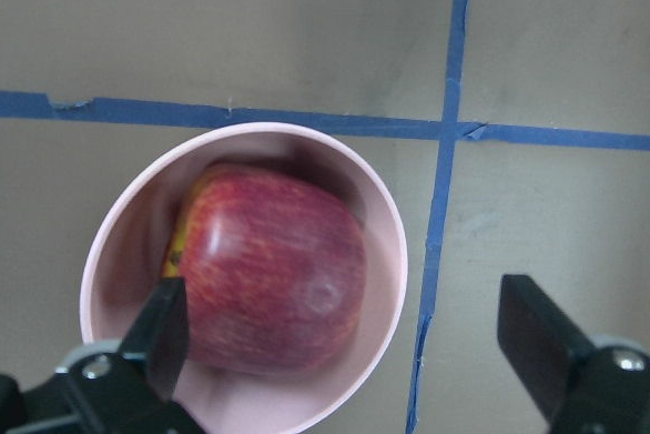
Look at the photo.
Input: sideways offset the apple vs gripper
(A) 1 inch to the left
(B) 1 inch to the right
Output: (A) 1 inch to the left
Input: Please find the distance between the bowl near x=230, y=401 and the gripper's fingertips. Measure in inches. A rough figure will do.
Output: 3 inches
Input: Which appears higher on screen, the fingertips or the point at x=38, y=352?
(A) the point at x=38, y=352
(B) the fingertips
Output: (B) the fingertips
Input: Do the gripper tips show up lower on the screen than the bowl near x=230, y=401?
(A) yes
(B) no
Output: (B) no
